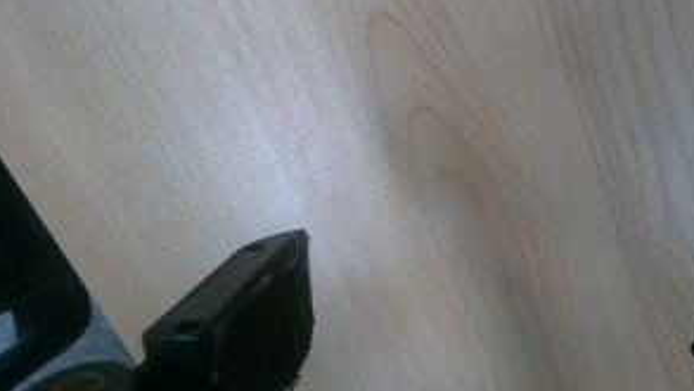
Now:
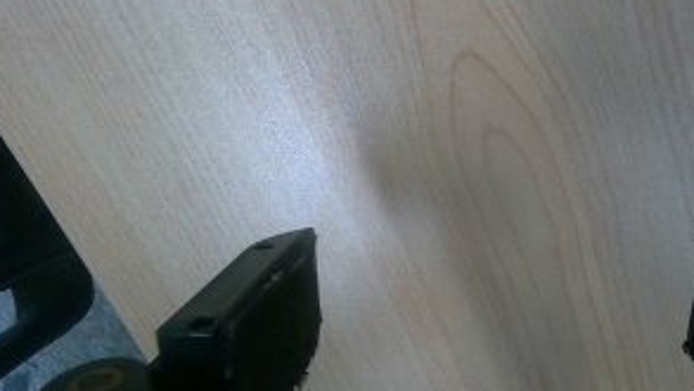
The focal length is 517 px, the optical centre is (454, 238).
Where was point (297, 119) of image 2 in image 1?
[275, 165]
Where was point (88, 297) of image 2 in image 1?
[86, 316]
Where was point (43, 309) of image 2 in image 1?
[42, 328]
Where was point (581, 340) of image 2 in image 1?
[531, 352]
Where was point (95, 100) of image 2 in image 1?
[98, 151]
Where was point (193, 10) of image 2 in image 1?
[183, 74]
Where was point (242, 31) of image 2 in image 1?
[226, 91]
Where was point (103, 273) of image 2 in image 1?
[105, 301]
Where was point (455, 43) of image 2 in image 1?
[411, 98]
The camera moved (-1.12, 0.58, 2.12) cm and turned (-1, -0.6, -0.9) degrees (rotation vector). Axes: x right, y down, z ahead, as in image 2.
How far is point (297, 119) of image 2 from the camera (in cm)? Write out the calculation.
Same point in image 1: (275, 165)
Lens distortion: small
Without the rotation = (275, 165) rotated by (1, 0.6, 0.9) degrees = (282, 153)
Shift in y = 153 − 119 = 34 px
Pixels from centre = 153 − 238 = -85 px
Depth = (focal length × move down − pixels from centre × move ahead) / shift = (517 × 0.58 − (-85) × 2.12) / 34 = (299.86 − (-180.2)) / 34 = 480.06 / 34 = 14.1 cm
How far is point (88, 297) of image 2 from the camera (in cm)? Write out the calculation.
Same point in image 1: (86, 316)
Lens distortion: small
Without the rotation = (86, 316) rotated by (1, 0.6, 0.9) degrees = (94, 301)
Shift in x = 94 − 88 = 6 px, too small to triangulate
Depth ≈ 41.6 cm
